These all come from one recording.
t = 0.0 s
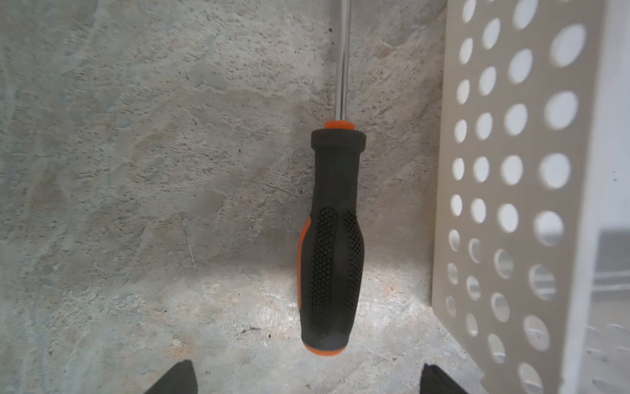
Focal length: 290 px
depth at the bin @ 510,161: 94 millimetres.
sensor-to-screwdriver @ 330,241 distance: 121 millimetres.
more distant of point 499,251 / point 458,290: Point 458,290.
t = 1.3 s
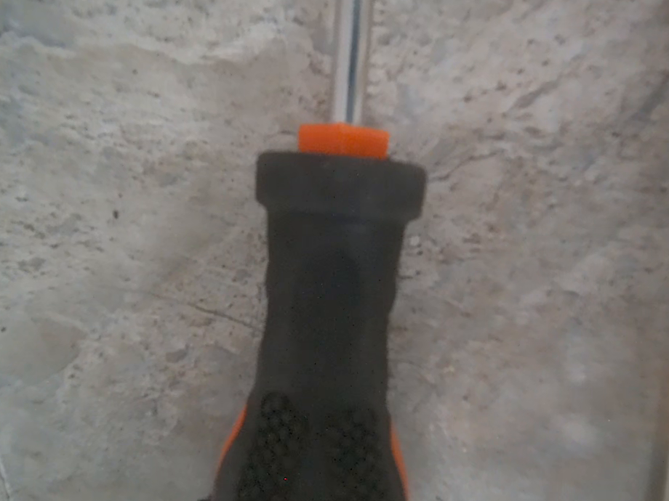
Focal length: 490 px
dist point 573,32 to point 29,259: 100 millimetres.
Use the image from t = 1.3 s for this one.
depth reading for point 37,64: 77 millimetres.
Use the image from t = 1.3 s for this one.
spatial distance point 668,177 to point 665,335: 27 millimetres.
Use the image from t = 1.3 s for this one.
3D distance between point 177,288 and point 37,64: 43 millimetres.
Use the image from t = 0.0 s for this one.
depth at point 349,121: 140 millimetres.
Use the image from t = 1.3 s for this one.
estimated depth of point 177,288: 87 millimetres.
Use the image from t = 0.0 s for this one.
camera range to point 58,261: 138 millimetres.
